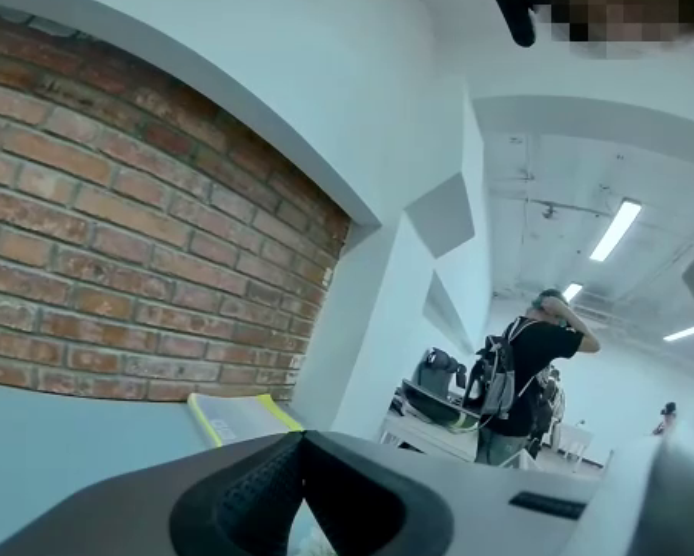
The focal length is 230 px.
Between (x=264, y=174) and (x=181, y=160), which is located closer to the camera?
(x=181, y=160)

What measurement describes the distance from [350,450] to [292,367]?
69.4 cm

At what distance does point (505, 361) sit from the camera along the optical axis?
39.33 inches

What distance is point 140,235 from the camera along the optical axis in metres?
0.339

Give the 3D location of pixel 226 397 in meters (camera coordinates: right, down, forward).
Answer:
(-0.319, 0.319, 0.514)

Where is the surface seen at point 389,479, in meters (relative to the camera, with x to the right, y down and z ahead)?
(0.016, 0.061, 0.056)

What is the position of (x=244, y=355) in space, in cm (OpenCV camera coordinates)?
(-27.3, 20.7, 55.9)

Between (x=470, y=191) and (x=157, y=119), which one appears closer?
(x=157, y=119)

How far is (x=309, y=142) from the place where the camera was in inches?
19.11

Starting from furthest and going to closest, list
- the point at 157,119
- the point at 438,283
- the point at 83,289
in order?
the point at 438,283 > the point at 157,119 > the point at 83,289

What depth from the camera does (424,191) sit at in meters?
0.728

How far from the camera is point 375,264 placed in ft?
2.432

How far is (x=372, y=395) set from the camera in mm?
769

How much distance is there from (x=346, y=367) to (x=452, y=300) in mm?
1223

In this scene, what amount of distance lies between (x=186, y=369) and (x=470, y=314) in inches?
109.62

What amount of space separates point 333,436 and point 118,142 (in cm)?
56.0

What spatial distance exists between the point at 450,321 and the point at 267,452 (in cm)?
242.6

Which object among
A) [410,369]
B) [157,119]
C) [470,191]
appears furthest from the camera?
[410,369]

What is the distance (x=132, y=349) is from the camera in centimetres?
32.9

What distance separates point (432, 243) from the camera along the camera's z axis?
95.7cm

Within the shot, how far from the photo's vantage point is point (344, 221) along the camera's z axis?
0.826m

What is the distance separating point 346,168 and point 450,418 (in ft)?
3.557

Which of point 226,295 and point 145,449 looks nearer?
point 145,449
